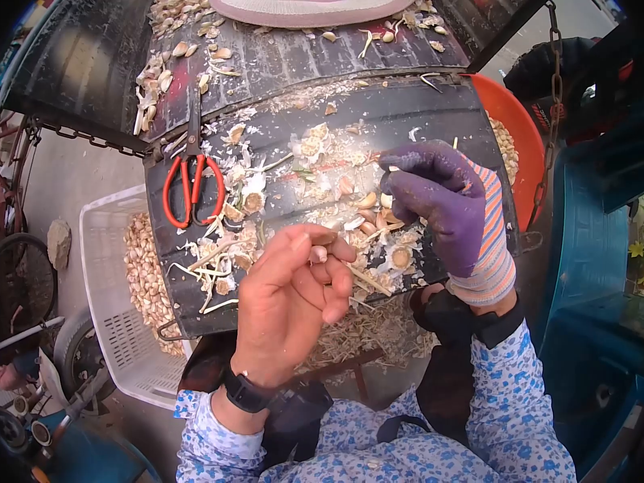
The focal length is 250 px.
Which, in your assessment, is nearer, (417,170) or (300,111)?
(417,170)

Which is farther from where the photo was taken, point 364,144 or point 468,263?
point 364,144

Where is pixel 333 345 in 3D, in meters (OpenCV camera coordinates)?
(0.032, 0.304, 0.683)

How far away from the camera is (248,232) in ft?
0.966

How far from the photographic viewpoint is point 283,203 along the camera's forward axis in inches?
11.63

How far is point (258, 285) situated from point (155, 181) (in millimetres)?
277

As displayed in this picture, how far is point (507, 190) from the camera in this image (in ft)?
0.951

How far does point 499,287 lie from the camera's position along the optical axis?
0.149 meters

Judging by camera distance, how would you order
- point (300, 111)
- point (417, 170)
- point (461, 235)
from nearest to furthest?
1. point (461, 235)
2. point (417, 170)
3. point (300, 111)

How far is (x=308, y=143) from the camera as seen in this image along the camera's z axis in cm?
28.4

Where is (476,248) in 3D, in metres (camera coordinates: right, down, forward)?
(0.102, 0.004, 0.141)

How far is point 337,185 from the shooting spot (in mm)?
292

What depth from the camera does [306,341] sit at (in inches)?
7.55

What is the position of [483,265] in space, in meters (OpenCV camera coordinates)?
(0.112, 0.016, 0.144)

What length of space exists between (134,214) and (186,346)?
48.4 centimetres

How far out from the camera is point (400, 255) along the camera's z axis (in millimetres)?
286

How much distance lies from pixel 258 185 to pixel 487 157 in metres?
0.320

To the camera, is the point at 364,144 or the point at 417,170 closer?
the point at 417,170

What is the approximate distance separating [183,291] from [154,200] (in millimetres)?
142

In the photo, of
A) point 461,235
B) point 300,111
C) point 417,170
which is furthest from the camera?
point 300,111

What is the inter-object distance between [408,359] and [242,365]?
2.254 feet

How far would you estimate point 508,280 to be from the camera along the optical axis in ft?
0.479

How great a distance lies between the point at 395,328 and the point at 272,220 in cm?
56.6
